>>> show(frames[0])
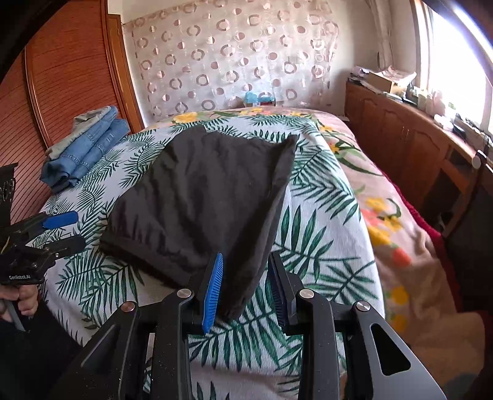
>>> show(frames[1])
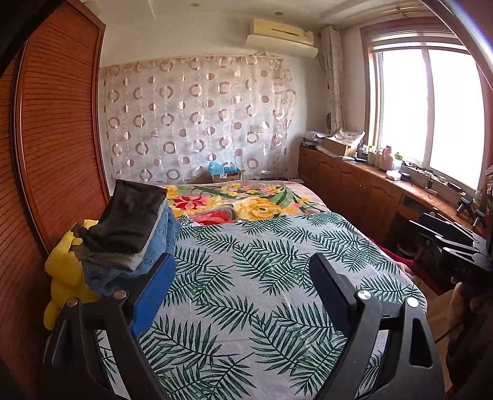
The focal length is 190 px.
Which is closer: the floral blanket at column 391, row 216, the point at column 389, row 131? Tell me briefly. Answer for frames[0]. The floral blanket at column 391, row 216, it seems.
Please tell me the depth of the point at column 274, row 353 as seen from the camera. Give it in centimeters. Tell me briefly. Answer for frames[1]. Roughly 21.1 centimeters.
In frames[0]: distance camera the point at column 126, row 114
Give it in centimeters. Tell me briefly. That's 108.7 centimeters.
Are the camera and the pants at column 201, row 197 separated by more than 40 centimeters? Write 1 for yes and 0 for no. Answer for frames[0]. 0
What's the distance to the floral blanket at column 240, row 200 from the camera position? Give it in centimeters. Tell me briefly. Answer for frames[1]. 121.2 centimeters.
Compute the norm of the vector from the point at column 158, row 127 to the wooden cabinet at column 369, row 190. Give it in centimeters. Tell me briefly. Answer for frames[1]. Around 208.2 centimeters.
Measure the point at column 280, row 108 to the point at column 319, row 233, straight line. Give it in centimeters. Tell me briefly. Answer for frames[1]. Around 188.8 centimeters, point to point.
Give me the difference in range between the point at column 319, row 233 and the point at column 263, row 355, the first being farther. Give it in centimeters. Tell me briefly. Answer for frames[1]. Roughly 27.0 centimeters farther from the camera.
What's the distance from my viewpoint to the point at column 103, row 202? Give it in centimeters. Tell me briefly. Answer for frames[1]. About 99.4 centimeters from the camera.
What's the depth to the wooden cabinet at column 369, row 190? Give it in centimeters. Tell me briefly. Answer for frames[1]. About 129.5 centimeters from the camera.
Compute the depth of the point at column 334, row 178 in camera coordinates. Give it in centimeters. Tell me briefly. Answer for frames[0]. Roughly 24.5 centimeters from the viewpoint.
